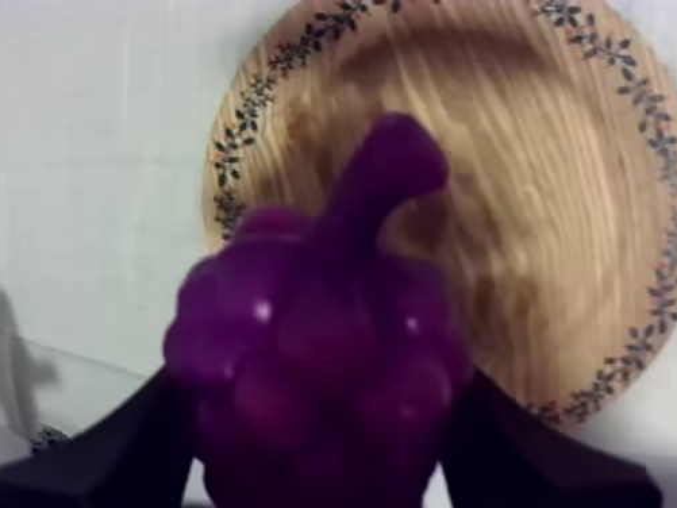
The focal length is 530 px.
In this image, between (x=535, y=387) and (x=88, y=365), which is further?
(x=88, y=365)

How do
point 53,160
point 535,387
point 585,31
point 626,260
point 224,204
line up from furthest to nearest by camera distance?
1. point 53,160
2. point 224,204
3. point 535,387
4. point 626,260
5. point 585,31

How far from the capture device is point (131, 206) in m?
0.37

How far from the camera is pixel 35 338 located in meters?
0.44

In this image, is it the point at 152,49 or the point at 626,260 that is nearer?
the point at 626,260

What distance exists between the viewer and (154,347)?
39.0cm

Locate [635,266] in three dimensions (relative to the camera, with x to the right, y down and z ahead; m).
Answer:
(0.173, 0.007, 0.271)

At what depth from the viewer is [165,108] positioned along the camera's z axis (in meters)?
0.34

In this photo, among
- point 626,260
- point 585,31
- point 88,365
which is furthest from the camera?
point 88,365

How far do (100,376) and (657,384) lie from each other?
434 millimetres

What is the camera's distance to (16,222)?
1.347 feet

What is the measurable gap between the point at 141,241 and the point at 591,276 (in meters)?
0.31

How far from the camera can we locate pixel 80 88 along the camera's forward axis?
1.178 ft

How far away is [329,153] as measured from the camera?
314 millimetres

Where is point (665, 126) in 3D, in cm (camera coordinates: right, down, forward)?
(18.3, -7.1, 24.6)

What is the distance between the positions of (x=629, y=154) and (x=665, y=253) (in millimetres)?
61

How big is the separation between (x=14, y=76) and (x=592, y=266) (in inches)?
18.55

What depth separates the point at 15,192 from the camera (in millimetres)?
403

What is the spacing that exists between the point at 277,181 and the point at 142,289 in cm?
14.5

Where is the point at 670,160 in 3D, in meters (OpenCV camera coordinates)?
(0.187, -0.053, 0.249)

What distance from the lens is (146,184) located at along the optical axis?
0.36 meters

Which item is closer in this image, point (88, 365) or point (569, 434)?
point (569, 434)

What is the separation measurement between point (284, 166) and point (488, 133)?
0.410 ft
